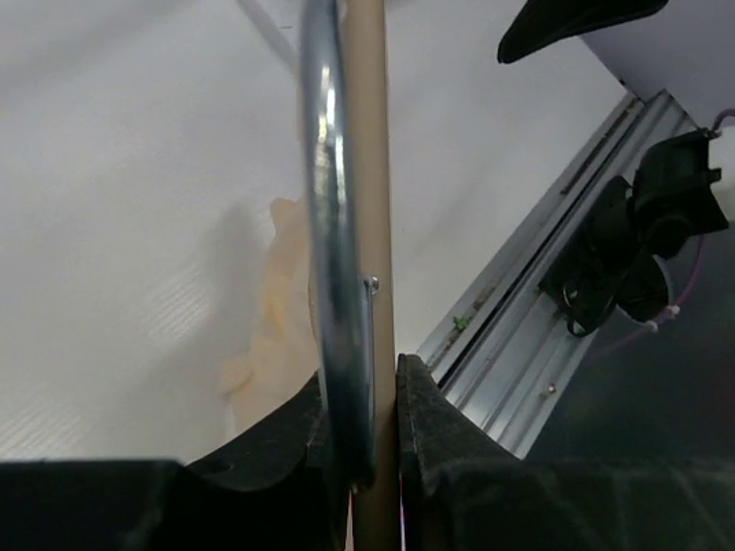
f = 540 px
Q: How far does the surface at (490, 433) lie from the point of view of this shot? I need it in cm. No need to be exact.
A: 44 cm
Q: What's the 3D distance the surface at (490, 433) to the surface at (147, 36)? I need it in cm. No need to be exact.
A: 43 cm
Q: Camera-to-surface at (403, 322) range? I need it in cm. No need to be exact.
A: 45 cm
Q: camera to the surface at (723, 332) distance pls
I need it in cm. No need to be exact.
A: 60 cm
Q: Who's closer to the camera, the surface at (577, 118) or the surface at (229, 391)?
A: the surface at (229, 391)
Q: If I'm looking through this camera, how far away is the surface at (147, 36)? I need it in cm. No need to be exact.
A: 45 cm
